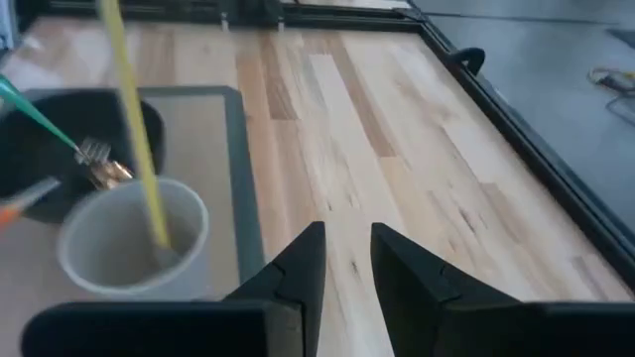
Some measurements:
Question: distance from camera to the white cup at (130, 243)? Answer in mm.
Answer: 238 mm

Question: At what distance from the camera does pixel (80, 144) appear? Answer in mm.
Answer: 334 mm

Question: How far from the camera would you say pixel (565, 204) is? Answer in mm.
Answer: 410 mm

Question: Looking at this photo, what's the depth of pixel (600, 84)? Answer in mm.
Answer: 2867 mm

Question: Estimate the distance from the camera to pixel (558, 222). Answer in mm.
Answer: 395 mm

Question: ok so pixel (229, 182) and pixel (494, 134), which one is further away from the camera in this shot
Answer: Pixel (494, 134)

